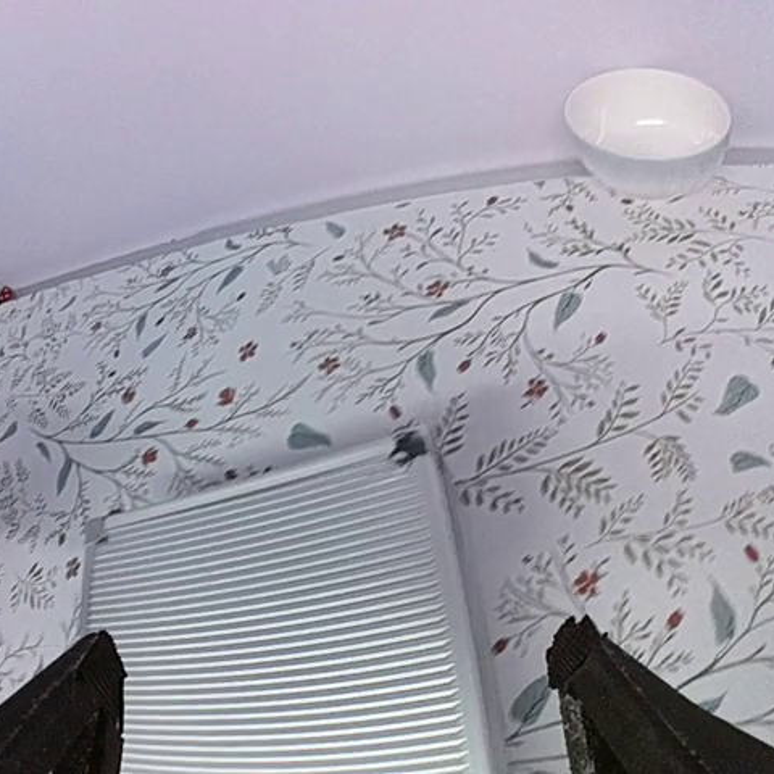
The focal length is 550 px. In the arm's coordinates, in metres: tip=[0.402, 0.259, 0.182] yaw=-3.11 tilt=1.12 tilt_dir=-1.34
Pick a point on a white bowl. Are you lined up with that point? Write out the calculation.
White bowl: at (647, 128)
Where the gripper would land if lowered straight down: (457, 693)
Error right in the picture: about 0.193 m
Error up in the picture: about 0.315 m
Picture right, in the arm's axes = (cos(yaw), sin(yaw)) = (cos(-3.11), sin(-3.11)) = (-1.000, -0.032)
Picture up, in the arm's axes = (-sin(yaw), cos(yaw)) = (0.032, -1.000)
Move = error right * picture right + error up * picture up = 0.193 * (-1.000, -0.032) + 0.315 * (0.032, -1.000) = (-0.183, -0.321) m
New position = tip + move = (0.402, 0.259) + (-0.183, -0.321) = (0.219, -0.062) m
Distance to move = sqrt((-0.183)^2 + (-0.321)^2) = 0.369 m
Lined up (within 0.02 m)? 0.369 >= 0.02, so no
